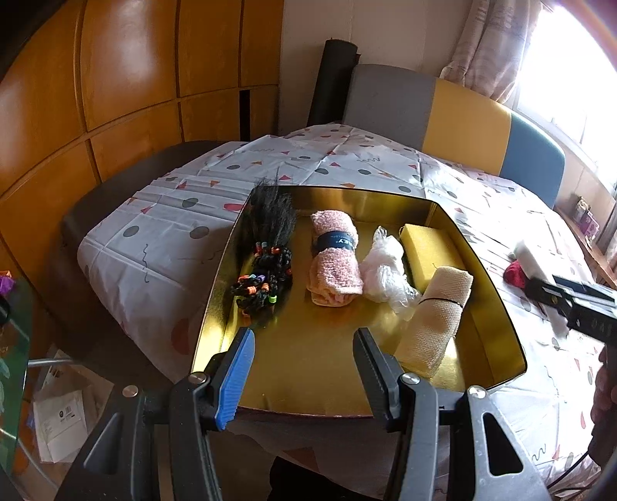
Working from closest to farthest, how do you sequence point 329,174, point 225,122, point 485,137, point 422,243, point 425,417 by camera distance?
point 425,417 → point 422,243 → point 329,174 → point 485,137 → point 225,122

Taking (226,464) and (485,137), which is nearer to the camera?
(226,464)

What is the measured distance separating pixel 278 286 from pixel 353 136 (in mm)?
694

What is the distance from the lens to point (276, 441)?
15.6cm

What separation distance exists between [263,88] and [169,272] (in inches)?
49.80

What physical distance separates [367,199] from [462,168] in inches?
29.54

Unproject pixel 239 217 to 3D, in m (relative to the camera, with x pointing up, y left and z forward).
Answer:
(0.057, 0.070, 0.250)

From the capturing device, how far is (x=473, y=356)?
0.191 m

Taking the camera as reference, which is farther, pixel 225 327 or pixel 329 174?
pixel 329 174

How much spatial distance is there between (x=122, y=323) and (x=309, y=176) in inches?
16.17

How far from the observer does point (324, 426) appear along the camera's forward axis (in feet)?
0.517

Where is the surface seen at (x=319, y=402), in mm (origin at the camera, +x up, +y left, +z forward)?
(-107, -13, 168)

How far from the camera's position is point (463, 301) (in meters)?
0.174

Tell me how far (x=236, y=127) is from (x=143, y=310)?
1100 millimetres

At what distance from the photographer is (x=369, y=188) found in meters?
0.426

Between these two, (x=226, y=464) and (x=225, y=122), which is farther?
(x=225, y=122)

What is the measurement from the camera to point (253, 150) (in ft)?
1.858

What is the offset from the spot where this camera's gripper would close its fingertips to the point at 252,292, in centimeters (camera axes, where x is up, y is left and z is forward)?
(1.4, 4.5, 7.8)

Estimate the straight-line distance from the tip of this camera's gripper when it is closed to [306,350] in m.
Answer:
0.081

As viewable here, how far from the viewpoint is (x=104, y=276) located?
25.0cm

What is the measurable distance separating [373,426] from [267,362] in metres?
0.106

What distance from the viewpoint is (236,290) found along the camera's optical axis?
21.0 cm

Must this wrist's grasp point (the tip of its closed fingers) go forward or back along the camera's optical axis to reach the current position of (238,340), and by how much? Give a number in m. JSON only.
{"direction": "back", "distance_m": 0.029}

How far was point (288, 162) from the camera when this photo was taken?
504 mm

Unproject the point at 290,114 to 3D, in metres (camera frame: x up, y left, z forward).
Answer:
(0.973, 0.082, 1.264)

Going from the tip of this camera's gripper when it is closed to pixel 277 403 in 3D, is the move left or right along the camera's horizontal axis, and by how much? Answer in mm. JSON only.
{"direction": "left", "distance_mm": 20}

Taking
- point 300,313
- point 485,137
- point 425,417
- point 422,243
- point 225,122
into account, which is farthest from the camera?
point 225,122
